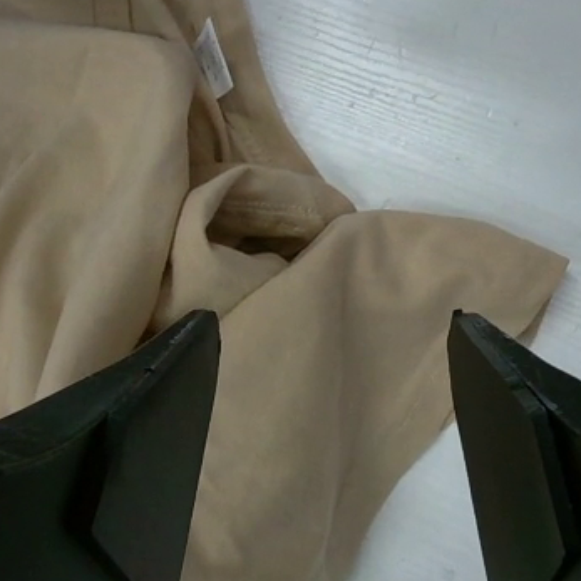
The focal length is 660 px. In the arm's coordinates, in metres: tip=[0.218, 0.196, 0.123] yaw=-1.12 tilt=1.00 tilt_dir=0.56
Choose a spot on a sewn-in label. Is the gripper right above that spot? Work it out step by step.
Sewn-in label: at (208, 51)
Spot straight below the gripper: (383, 324)
Gap right in the picture ~ -0.071 m
Gap up in the picture ~ 0.113 m
Picture right, in the arm's axes = (cos(yaw), sin(yaw)) = (cos(-1.12), sin(-1.12)) = (0.436, -0.900)
Picture up, in the arm's axes = (-sin(yaw), cos(yaw)) = (0.900, 0.436)
Move = gap right * picture right + gap up * picture up = -0.071 * (0.436, -0.900) + 0.113 * (0.900, 0.436) = (0.071, 0.113) m
Goal = tip + move = (0.218, 0.196) + (0.071, 0.113) = (0.289, 0.309) m
Length of the move = sqrt(0.071**2 + 0.113**2) = 0.133 m
Lined up (within 0.02 m)? 0.133 >= 0.02, so no
